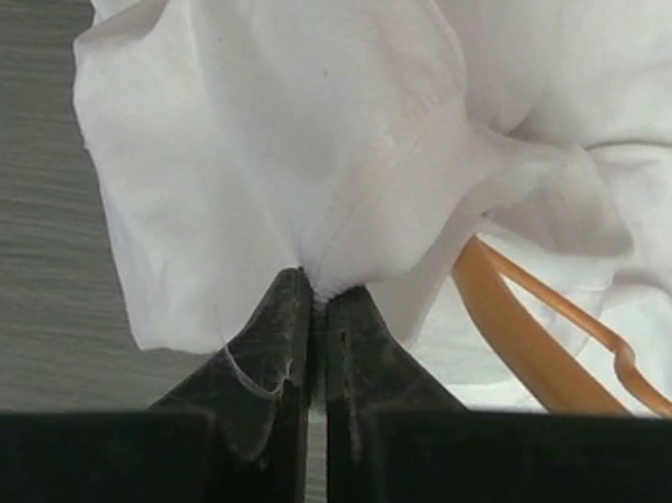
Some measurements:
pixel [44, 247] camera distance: 394 mm
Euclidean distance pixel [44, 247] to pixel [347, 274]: 305 mm
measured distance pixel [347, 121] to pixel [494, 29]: 155 mm
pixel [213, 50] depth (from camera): 172 mm
